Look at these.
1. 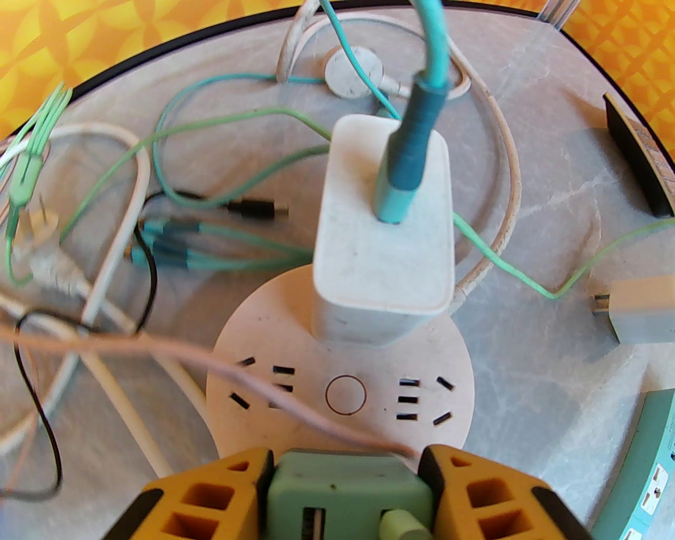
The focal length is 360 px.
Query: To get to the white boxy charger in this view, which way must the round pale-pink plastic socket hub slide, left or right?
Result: Right
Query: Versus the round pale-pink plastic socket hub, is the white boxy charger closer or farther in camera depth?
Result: Closer
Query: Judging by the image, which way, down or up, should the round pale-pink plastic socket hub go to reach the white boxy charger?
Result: Up
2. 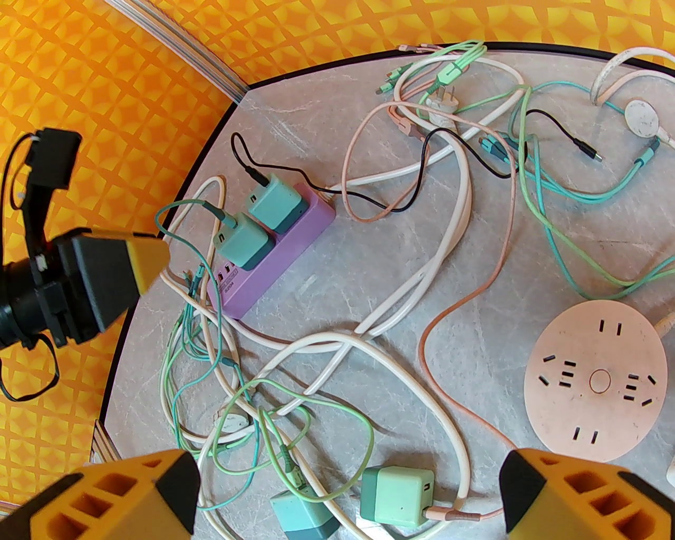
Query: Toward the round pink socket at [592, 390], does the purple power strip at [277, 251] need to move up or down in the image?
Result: Down
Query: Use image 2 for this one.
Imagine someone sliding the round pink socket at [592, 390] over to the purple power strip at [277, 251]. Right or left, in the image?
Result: Left
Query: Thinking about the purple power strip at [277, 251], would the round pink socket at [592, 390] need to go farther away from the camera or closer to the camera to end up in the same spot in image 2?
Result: Farther
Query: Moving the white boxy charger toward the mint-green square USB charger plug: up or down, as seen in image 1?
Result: Down
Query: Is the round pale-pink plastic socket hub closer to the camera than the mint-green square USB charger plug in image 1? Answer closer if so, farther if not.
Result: Farther
